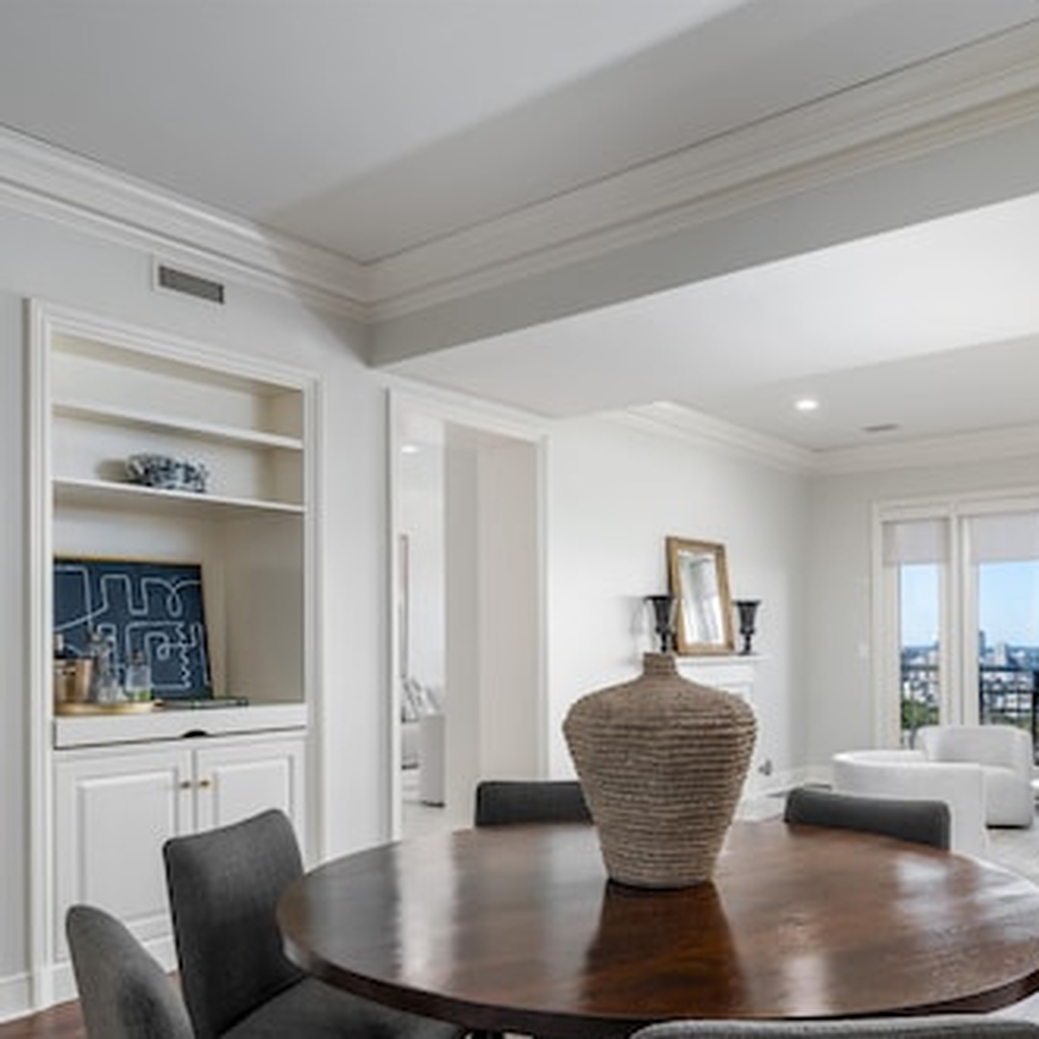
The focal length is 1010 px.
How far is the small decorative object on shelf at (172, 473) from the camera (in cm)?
373.2
